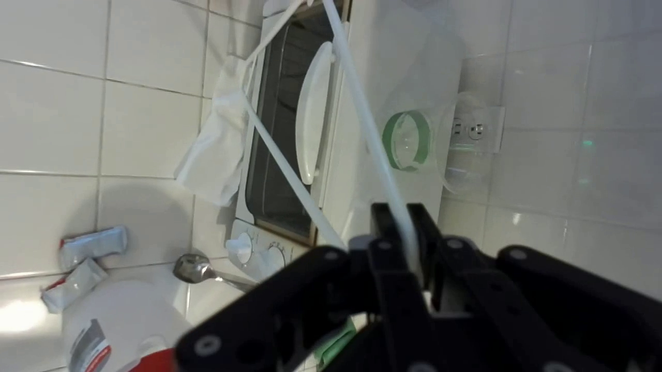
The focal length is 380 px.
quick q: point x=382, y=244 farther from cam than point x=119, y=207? No.
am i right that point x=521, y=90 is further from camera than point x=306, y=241 Yes.
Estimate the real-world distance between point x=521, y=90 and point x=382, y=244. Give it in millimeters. 511 millimeters.
